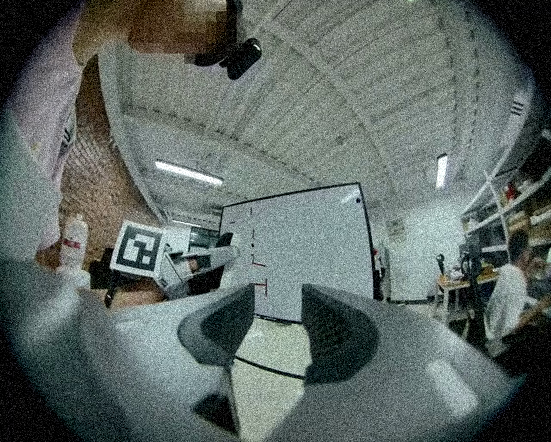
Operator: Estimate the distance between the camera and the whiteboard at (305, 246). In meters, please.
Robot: about 0.81 m
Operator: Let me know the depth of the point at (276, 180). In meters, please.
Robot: about 2.80 m
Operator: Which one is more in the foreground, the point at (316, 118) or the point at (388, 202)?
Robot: the point at (316, 118)
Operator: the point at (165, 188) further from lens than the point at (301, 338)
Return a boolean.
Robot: true
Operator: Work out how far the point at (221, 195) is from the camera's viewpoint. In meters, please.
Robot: about 3.18 m
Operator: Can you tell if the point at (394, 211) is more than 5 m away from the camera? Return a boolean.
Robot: false
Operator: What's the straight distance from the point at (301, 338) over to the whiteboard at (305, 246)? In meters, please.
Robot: about 0.53 m
